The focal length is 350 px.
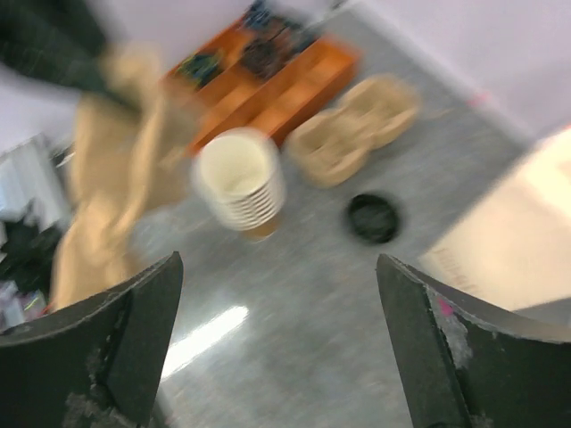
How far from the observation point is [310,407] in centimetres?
45.2

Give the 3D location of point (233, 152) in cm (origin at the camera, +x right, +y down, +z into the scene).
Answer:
(-6.3, -7.9, 43.9)

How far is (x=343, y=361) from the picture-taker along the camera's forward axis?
0.472 meters

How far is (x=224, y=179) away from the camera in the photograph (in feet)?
1.506

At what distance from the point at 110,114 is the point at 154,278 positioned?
15.3 centimetres

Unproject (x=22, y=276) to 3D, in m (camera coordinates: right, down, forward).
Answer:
(-0.338, 0.080, 0.447)

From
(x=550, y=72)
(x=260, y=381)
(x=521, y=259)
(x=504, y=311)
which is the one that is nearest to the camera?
(x=504, y=311)

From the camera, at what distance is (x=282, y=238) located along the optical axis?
0.554 metres

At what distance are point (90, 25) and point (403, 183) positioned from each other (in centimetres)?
49.7

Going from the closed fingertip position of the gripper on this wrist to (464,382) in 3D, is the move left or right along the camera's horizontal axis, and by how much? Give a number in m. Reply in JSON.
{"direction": "right", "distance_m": 0.044}

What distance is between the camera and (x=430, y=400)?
9.9 centimetres

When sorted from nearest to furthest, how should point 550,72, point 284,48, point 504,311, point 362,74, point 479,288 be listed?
point 504,311 < point 479,288 < point 550,72 < point 284,48 < point 362,74

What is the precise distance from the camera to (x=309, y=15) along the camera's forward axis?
31.44 inches

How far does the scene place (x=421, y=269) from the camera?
0.516 meters

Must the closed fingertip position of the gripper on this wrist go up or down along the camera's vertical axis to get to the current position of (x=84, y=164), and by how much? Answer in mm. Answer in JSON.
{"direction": "up", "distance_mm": 54}

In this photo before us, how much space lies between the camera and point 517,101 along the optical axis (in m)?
0.582

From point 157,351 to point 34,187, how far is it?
26.12 inches

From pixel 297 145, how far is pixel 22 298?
0.492 metres

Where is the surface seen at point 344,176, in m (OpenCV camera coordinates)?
(0.093, -0.058, 0.533)

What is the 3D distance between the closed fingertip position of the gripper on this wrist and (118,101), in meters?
0.145

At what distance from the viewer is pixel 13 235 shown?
1.441ft

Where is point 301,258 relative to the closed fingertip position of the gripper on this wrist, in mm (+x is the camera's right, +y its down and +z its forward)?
(28, 46, 389)

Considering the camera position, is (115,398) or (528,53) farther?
(528,53)

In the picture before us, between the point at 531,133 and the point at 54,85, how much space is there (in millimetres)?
681

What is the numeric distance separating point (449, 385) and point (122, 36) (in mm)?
732

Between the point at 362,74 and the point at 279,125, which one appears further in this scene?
the point at 362,74

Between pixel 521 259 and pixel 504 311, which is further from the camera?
pixel 521 259
